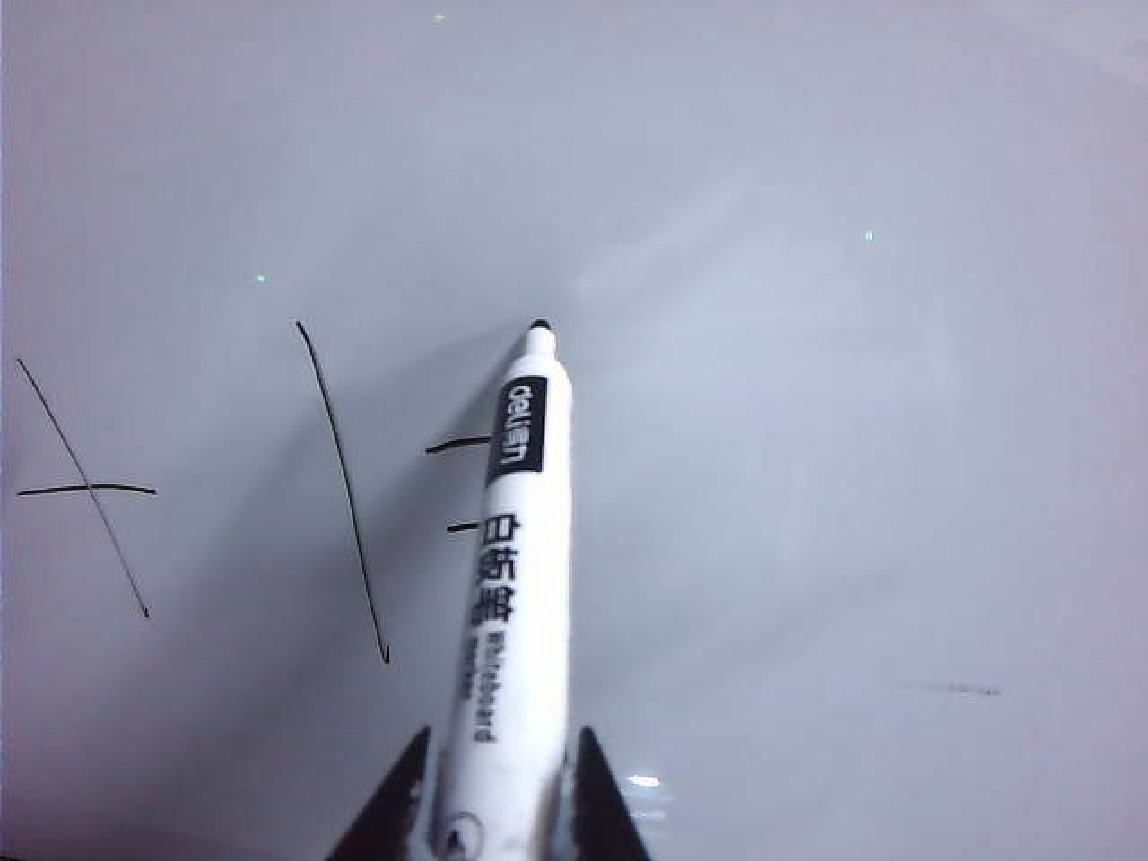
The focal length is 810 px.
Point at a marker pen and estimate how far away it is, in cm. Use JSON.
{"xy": [512, 592], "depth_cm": 11.4}
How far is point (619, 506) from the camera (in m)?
0.217
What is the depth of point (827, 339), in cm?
17.7
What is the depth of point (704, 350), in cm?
18.5
